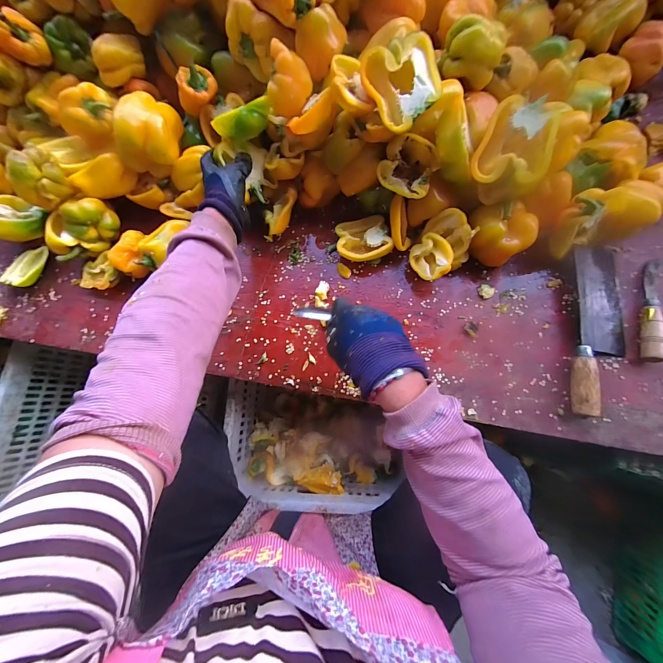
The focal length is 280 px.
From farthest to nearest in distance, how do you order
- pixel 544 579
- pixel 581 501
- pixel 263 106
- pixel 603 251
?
1. pixel 581 501
2. pixel 603 251
3. pixel 263 106
4. pixel 544 579

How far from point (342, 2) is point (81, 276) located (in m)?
0.641

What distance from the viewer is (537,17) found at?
0.441 m

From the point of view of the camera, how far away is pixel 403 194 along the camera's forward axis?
0.428 metres

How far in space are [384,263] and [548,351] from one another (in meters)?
0.300

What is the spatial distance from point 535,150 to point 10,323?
90.9cm

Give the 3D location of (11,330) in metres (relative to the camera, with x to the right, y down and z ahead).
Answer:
(-0.589, -0.002, 0.514)

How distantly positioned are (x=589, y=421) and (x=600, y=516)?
53.1cm

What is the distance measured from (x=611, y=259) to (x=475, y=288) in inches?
9.21

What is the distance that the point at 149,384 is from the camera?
233mm

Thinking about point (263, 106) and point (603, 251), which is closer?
point (263, 106)

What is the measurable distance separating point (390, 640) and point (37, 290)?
746mm

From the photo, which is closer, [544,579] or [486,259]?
[544,579]

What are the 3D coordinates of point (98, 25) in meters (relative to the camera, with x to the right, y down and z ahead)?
(-0.437, -0.575, 0.525)

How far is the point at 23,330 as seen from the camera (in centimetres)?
51.3

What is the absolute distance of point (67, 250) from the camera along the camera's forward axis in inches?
19.47

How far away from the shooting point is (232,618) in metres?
0.193

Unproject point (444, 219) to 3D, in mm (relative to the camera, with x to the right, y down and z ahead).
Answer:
(180, -179, 445)

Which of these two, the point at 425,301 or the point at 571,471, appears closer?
the point at 425,301

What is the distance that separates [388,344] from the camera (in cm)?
28.7

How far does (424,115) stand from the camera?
0.405 m

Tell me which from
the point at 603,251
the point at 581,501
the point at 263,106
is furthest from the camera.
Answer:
the point at 581,501

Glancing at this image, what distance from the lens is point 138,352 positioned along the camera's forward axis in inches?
9.94
